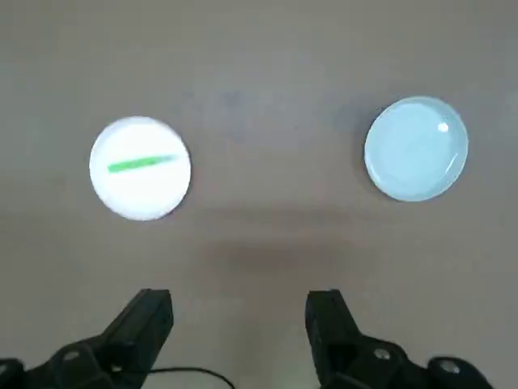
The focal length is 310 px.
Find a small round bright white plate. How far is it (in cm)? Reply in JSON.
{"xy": [416, 143], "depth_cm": 56.4}
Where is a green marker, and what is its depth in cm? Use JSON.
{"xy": [148, 161], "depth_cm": 57.7}
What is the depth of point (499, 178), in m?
0.577
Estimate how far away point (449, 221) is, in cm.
58.9
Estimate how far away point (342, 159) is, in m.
0.575
